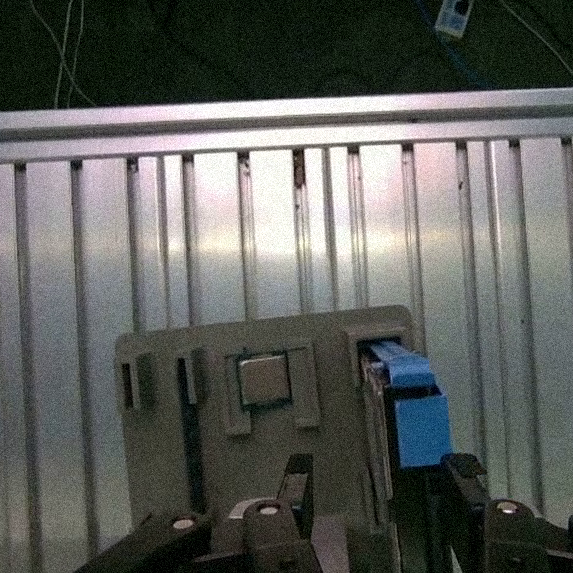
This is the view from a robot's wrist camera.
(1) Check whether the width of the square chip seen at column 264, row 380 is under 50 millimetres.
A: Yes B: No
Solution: A: Yes
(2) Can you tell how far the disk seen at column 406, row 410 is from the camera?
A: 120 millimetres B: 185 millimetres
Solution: B: 185 millimetres
